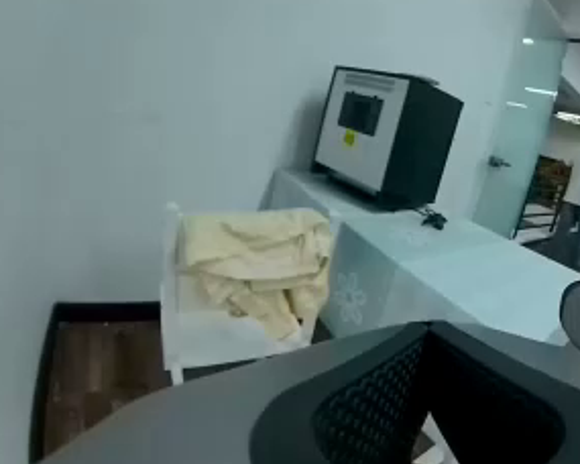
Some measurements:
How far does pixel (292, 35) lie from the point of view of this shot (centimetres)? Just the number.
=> 117.1
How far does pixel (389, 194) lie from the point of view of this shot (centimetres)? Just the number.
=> 103.5
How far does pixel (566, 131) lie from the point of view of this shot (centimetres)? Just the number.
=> 260.9
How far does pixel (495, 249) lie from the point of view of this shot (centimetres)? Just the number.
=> 86.0
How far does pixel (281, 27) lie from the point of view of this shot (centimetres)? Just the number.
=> 114.6
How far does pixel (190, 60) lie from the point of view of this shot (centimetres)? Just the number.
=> 112.2
